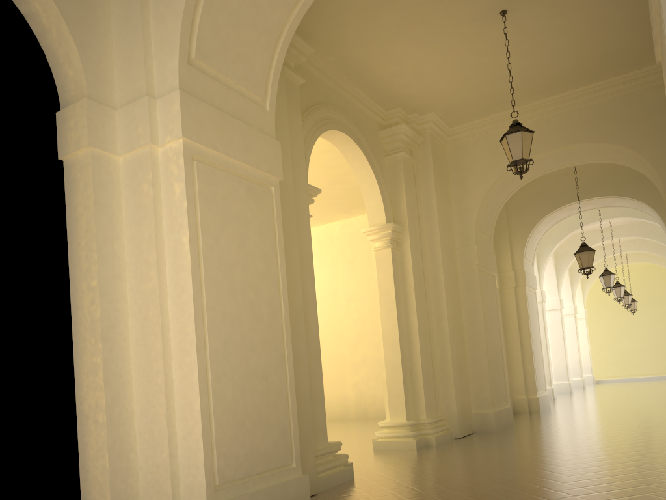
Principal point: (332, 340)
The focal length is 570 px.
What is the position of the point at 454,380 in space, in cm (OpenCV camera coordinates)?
(244, 80, 1147)

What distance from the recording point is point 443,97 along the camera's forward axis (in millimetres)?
10947

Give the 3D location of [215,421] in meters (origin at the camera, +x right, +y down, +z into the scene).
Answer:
(-1.02, 0.70, 4.94)

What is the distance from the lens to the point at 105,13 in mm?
5264

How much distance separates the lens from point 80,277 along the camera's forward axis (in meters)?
5.02

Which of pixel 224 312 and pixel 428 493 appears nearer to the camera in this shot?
pixel 224 312

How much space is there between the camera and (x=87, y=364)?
4953mm

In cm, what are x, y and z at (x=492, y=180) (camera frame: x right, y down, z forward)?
(337, -340, 1209)

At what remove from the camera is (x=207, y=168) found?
5.20m

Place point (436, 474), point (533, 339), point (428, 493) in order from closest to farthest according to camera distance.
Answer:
point (428, 493), point (436, 474), point (533, 339)

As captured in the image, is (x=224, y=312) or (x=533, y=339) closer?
(x=224, y=312)

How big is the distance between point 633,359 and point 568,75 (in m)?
28.1

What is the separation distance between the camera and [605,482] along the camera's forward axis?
6304 millimetres

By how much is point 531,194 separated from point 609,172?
6.65ft

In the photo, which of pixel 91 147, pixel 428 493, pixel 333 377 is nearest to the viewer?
pixel 91 147

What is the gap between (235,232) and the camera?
5.44 metres

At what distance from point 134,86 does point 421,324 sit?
286 inches

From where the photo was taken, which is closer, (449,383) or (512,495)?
(512,495)

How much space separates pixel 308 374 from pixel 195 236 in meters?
3.10

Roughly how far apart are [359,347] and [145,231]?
1405 cm

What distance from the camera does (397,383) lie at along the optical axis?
10.8 metres

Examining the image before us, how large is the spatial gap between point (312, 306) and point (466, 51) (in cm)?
522

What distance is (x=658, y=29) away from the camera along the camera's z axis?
153 inches
